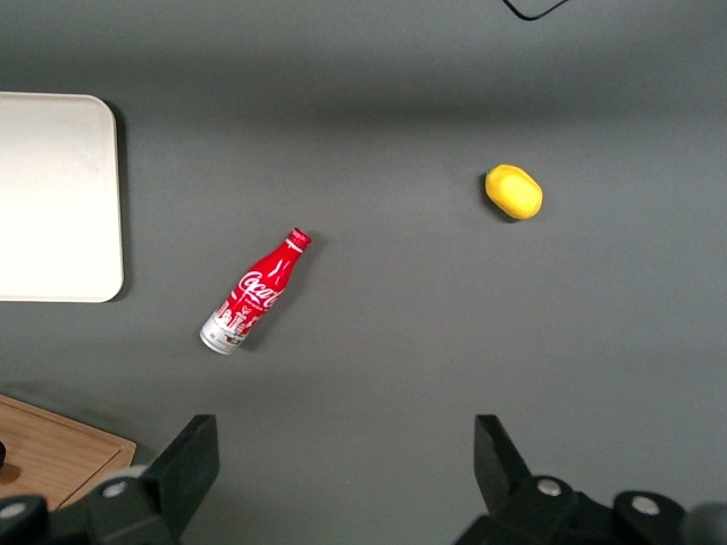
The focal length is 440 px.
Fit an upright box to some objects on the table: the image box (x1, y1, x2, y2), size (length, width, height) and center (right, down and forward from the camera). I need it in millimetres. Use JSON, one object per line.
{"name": "red coca-cola bottle", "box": [200, 228, 311, 354], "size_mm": [193, 50, 50], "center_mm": [-137, 24, 572]}
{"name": "yellow lemon", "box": [485, 165, 543, 220], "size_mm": [81, 52, 45], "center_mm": [193, -105, 569]}

